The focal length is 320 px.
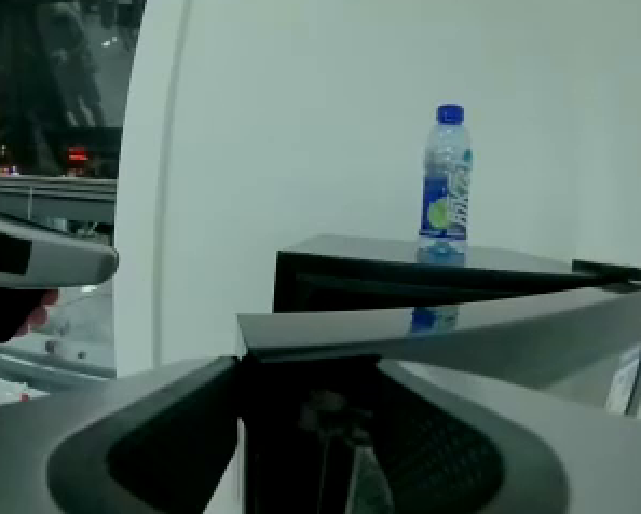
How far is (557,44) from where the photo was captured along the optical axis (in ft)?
2.03

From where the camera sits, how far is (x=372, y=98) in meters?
0.65

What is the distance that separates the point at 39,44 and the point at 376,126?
4.049 feet

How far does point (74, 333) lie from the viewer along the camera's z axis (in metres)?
1.07

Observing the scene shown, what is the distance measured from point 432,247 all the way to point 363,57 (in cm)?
47.5

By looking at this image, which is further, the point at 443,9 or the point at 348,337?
the point at 443,9

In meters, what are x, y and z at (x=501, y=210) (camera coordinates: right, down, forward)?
(0.432, -0.100, 0.716)

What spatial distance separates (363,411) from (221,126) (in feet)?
2.15

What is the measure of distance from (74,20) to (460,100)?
4.203 feet

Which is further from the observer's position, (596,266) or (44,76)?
(44,76)

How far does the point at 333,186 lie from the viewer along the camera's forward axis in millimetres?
669

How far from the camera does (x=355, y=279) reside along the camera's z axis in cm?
31.2

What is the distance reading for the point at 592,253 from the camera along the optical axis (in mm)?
624

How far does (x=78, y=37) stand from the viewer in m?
0.80

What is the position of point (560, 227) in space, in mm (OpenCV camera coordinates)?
(575, -53, 687)

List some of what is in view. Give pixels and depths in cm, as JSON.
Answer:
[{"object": "half-open fridge door", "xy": [493, 340], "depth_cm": 11.9}]

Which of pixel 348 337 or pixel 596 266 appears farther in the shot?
pixel 596 266

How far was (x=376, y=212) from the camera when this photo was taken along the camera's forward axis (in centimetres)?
68.5
